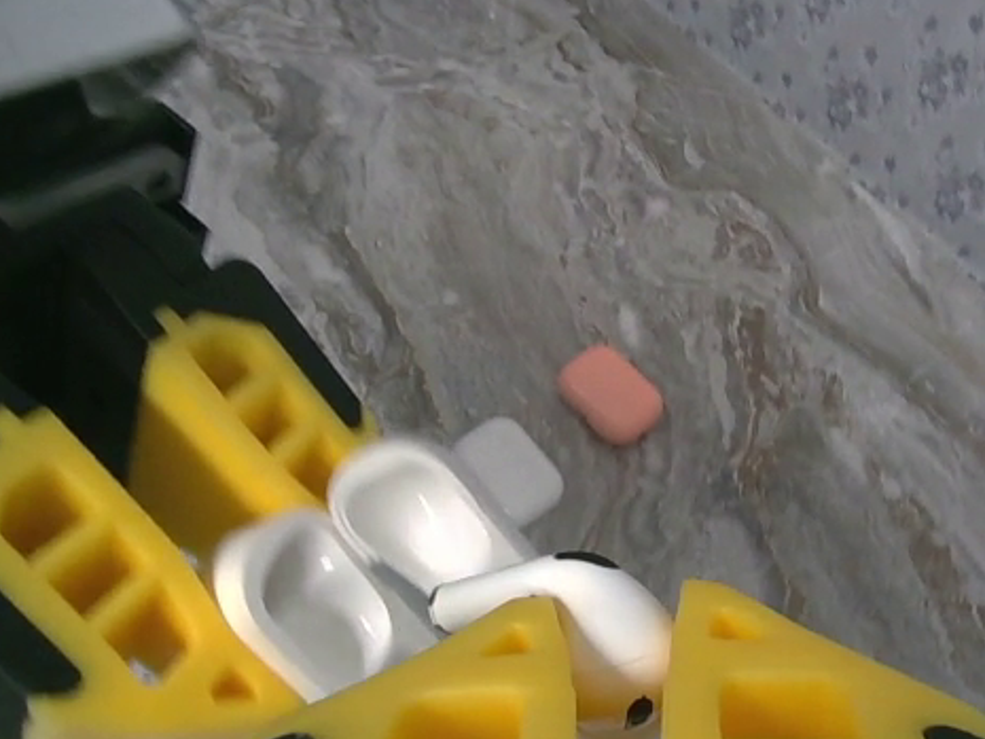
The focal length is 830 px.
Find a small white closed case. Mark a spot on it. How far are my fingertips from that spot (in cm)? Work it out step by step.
Where the fingertips would meet: pixel (616, 639), depth ≈ 9.4 cm
Small white closed case: pixel (511, 464), depth ≈ 43.5 cm
Ahead = object depth - fingertip depth = 43.5 - 9.4 = 34.1 cm
Right of the fingertips ≈ -5.2 cm
Down from the fingertips ≈ 3.8 cm
Total distance = √(ahead² + right² + down²) = √(34.1² + (-5.2)² + 3.8²) = 34.7 cm
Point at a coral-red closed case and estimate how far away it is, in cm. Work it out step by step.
Position in the image: (611, 392)
Edge pixels: (574, 358), (649, 433)
Size in pixels = √((649 - 574)² + (433 - 358)²) = 106 px
Real size ≈ 6.1 cm
Distance from the camera = focal length × real size / size in pixels = 830 × 6.1 / 106 = 47.8 cm
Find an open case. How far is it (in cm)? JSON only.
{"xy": [361, 560], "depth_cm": 12.3}
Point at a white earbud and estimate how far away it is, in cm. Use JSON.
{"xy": [572, 619], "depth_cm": 8.8}
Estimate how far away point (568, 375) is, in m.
0.480
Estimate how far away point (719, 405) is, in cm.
50.8
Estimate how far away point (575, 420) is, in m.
0.483
